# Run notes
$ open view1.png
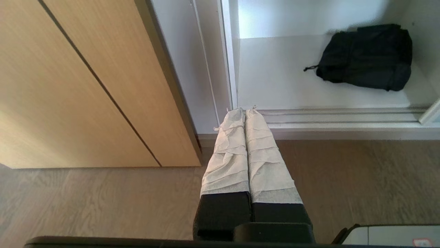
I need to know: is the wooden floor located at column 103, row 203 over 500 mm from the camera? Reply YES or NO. YES
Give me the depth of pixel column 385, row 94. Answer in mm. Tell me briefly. The depth is 848 mm.
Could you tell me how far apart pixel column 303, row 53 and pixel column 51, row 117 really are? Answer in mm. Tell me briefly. Roughly 1009 mm in a straight line.
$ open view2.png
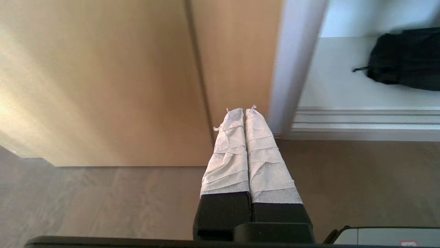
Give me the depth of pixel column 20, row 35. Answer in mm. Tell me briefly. Approximately 418 mm.
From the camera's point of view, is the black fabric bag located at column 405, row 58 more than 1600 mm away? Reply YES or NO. NO
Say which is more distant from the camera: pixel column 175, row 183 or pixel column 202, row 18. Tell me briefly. Pixel column 175, row 183 is the more distant one.
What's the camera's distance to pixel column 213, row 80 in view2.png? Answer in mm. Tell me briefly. Approximately 491 mm.
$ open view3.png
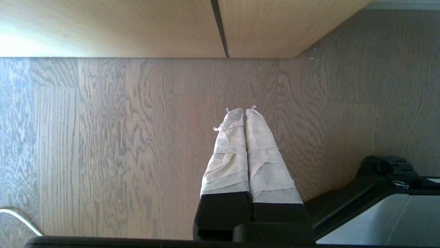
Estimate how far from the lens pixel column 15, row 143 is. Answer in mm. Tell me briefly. 627 mm from the camera.
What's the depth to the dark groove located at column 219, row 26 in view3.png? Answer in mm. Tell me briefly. Looks like 308 mm.
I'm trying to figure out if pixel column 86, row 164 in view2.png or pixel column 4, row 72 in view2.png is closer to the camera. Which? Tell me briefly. It's pixel column 4, row 72 in view2.png.
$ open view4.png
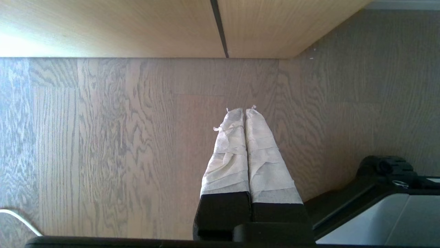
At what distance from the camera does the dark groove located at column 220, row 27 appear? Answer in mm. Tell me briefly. About 315 mm from the camera.
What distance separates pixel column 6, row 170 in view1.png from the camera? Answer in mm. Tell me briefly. About 941 mm from the camera.
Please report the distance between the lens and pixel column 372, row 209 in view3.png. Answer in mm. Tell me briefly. Somewhere near 376 mm.
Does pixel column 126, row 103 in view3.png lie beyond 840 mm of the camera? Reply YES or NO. NO
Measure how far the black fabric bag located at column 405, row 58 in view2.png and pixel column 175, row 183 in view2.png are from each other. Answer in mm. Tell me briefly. I'd say 1066 mm.
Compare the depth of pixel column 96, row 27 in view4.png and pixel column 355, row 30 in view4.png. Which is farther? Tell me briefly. Pixel column 355, row 30 in view4.png is deeper.
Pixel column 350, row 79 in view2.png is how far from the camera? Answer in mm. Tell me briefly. 960 mm, roughly.
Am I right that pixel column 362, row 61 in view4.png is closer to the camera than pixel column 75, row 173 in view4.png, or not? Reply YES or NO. YES
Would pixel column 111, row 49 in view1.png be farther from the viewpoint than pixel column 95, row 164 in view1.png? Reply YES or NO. NO
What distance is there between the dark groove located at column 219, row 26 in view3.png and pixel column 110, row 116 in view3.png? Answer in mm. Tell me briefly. I'd say 426 mm.
